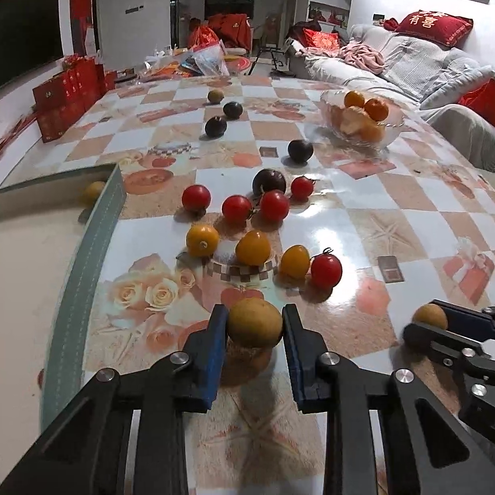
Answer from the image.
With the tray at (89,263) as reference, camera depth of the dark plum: farther.
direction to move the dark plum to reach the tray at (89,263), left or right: left
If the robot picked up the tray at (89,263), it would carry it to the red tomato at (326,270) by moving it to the right in the frame.
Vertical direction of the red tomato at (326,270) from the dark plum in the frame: down
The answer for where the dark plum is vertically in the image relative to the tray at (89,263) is up.
